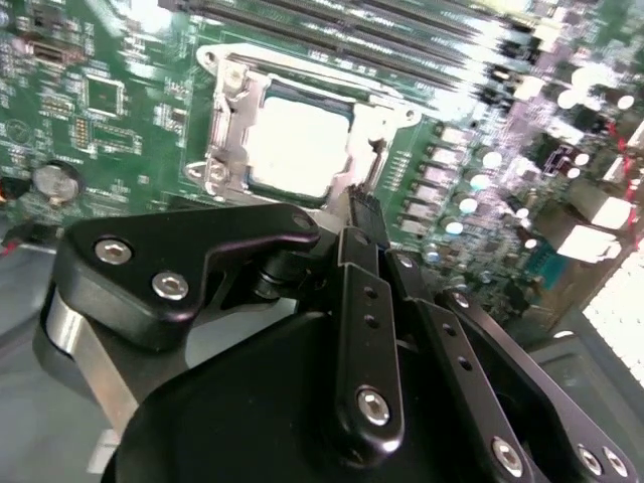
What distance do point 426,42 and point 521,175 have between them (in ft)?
0.281

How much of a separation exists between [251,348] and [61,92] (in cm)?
17.2

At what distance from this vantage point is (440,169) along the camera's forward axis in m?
0.197

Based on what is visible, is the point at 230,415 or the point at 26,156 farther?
the point at 26,156

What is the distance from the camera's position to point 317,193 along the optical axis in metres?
0.202

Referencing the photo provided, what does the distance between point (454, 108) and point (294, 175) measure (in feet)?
0.269

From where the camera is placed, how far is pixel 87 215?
21.5cm

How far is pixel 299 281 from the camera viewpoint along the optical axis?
11.5 centimetres

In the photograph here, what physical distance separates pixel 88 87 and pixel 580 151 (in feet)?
0.761

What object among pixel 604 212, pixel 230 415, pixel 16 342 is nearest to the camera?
pixel 230 415

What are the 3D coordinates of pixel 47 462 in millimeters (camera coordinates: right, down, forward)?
(-96, 79, 139)

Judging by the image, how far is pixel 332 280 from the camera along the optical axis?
105 millimetres

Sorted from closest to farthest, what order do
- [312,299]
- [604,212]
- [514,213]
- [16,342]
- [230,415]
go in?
1. [230,415]
2. [312,299]
3. [16,342]
4. [604,212]
5. [514,213]

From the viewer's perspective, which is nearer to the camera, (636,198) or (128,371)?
(128,371)

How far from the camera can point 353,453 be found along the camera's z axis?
0.202 ft

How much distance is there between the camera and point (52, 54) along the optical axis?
6.70 inches

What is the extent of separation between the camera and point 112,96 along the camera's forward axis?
0.595 ft

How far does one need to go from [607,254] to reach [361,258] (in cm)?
15.4

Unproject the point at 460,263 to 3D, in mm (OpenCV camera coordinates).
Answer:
(82, 15, 235)

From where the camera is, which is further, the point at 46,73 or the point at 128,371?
the point at 46,73

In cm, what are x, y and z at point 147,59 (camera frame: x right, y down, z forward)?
(-7.6, -7.8, 17.3)

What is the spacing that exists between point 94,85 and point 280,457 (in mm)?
184

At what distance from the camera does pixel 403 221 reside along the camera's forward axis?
21.3cm
